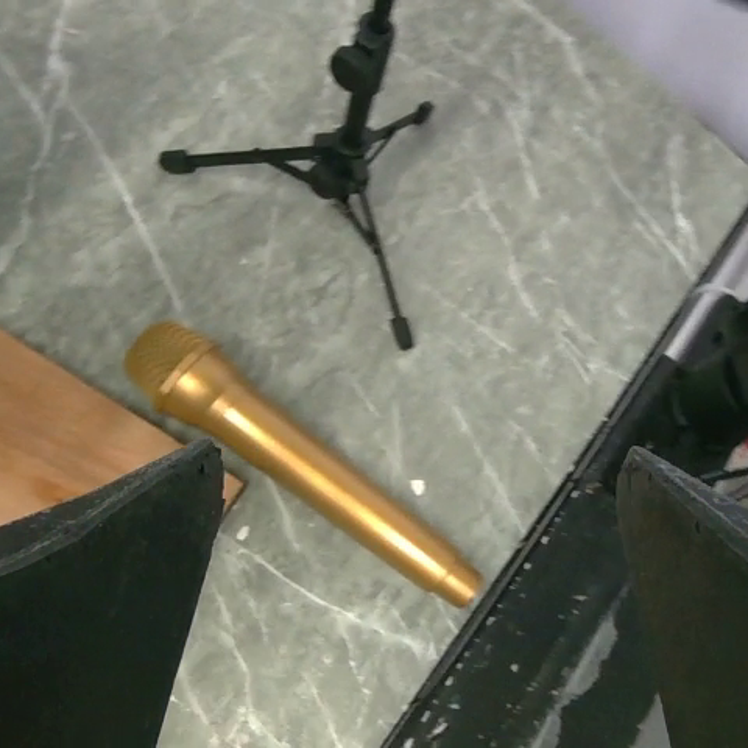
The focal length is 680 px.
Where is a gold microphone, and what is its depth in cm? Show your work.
Position in the image: (296, 465)
Endpoints: (139, 337), (455, 605)
Apparent span = sqrt((455 - 139)**2 + (605 - 337)**2) = 414 px
Actual span ~ 22.9 cm
Distance from the camera = focal length * actual span / apparent span = 680 * 22.9 / 414 = 37.6 cm
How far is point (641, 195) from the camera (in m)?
0.551
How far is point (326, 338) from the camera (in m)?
0.433
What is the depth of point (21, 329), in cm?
38.1
